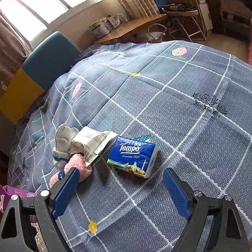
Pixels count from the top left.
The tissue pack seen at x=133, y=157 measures 2.1 inches across.
